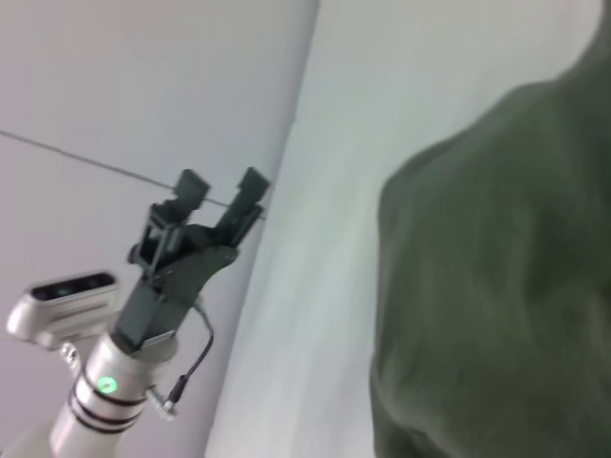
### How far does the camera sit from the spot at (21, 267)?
roughly 78.4 centimeters

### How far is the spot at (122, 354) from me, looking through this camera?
roughly 45.1 centimeters

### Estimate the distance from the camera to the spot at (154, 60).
roughly 87.7 centimeters

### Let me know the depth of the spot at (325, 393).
roughly 49.3 centimeters

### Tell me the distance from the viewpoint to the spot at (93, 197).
roughly 82.4 centimeters

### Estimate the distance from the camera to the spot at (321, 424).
roughly 48.1 centimeters

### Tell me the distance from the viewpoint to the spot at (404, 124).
roughly 50.6 centimeters

